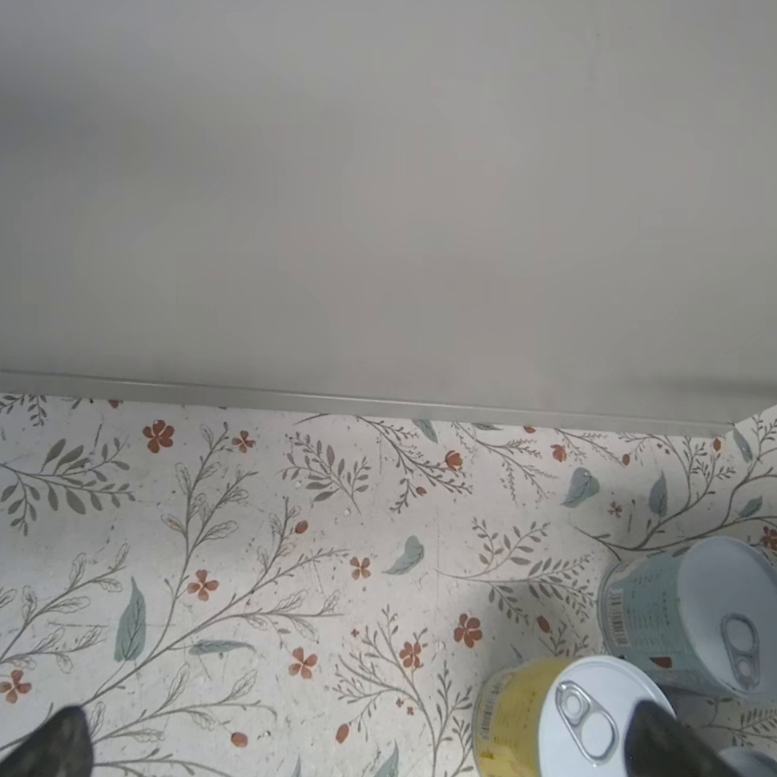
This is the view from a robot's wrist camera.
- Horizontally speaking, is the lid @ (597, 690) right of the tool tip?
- yes
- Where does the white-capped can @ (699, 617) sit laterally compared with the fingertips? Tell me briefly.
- Close to 17.5 cm right.
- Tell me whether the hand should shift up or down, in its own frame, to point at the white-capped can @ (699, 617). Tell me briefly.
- Move down.
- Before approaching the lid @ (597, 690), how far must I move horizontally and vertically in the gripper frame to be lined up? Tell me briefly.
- Go 11.1 cm right and 12.2 cm down.
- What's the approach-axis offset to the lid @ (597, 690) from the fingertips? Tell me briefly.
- 10.5 cm more.
